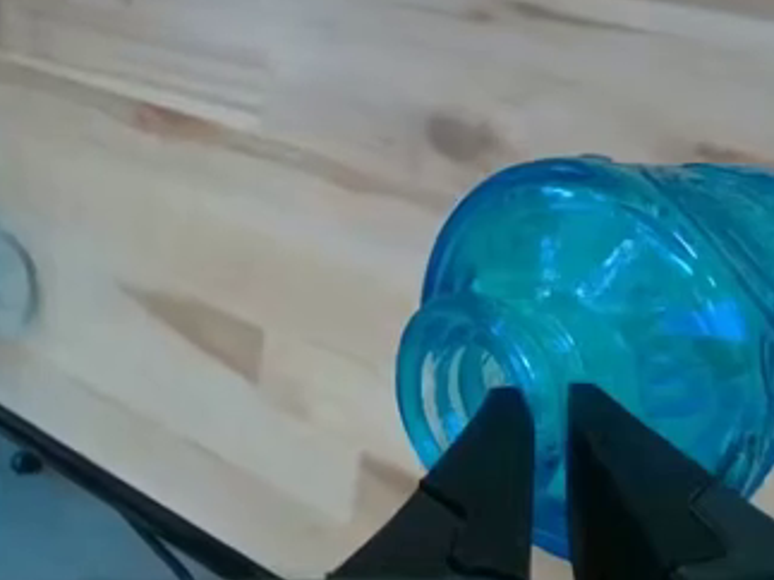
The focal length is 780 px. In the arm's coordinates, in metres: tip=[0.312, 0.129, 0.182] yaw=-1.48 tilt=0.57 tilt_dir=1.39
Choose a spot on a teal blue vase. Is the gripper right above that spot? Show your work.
Teal blue vase: pixel (664, 346)
Going straight down, the gripper lands at: (600, 383)
Error right in the image ~ 0.008 m
Error up in the image ~ 0.005 m
Image right, in the arm's axes = (cos(yaw), sin(yaw)) = (cos(-1.48), sin(-1.48)) = (0.091, -0.996)
Image up, in the arm's axes = (-sin(yaw), cos(yaw)) = (0.996, 0.091)
Move = error right * image right + error up * image up = 0.008 * (0.091, -0.996) + 0.005 * (0.996, 0.091) = (0.006, -0.008) m
Goal = tip + move = (0.312, 0.129) + (0.006, -0.008) = (0.318, 0.121) m
Length of the move = sqrt(0.006**2 + (-0.008)**2) = 0.010 m
Lined up (within 0.02 m)? 0.010 < 0.02, so yes
